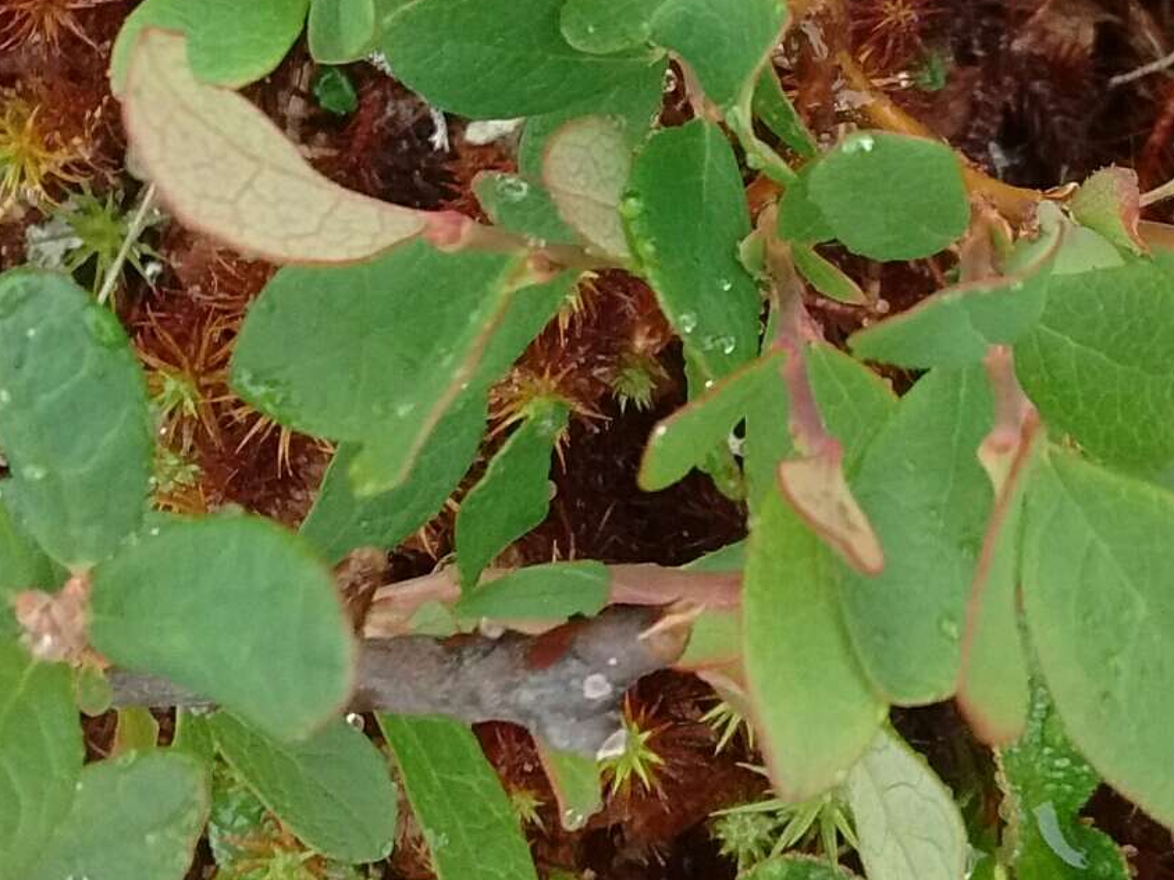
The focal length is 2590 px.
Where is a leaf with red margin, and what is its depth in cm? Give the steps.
Position in the image: (244, 168)
Edge pixels: (124, 89), (381, 255)
Size in the image = √((381 - 124)² + (255 - 89)²) = 306 px
Actual size ≈ 1.7 cm
Depth = focal length · actual size / size in the image = 2590 · 1.7 / 306 = 14.4 cm
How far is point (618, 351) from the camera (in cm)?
22.0
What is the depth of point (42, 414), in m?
0.154
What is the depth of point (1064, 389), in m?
0.159
